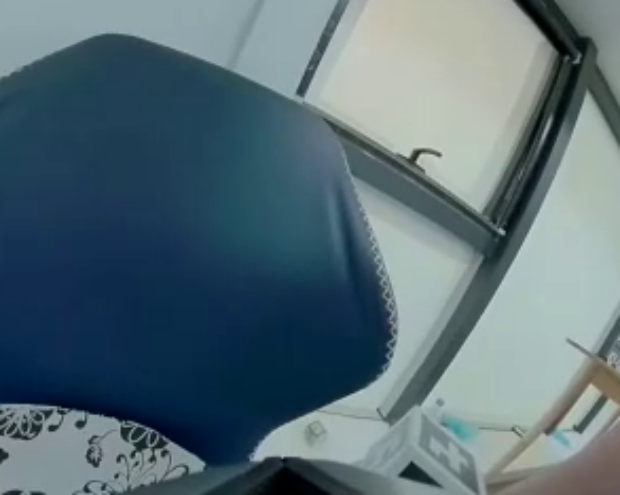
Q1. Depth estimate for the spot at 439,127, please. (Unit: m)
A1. 0.958

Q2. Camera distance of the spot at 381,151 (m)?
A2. 0.853

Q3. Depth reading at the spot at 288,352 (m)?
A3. 0.274

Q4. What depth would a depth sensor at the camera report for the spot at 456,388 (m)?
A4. 1.317

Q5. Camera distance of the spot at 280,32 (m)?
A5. 0.432

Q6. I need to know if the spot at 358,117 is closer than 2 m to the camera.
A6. yep

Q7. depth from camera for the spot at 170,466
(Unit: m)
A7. 0.235

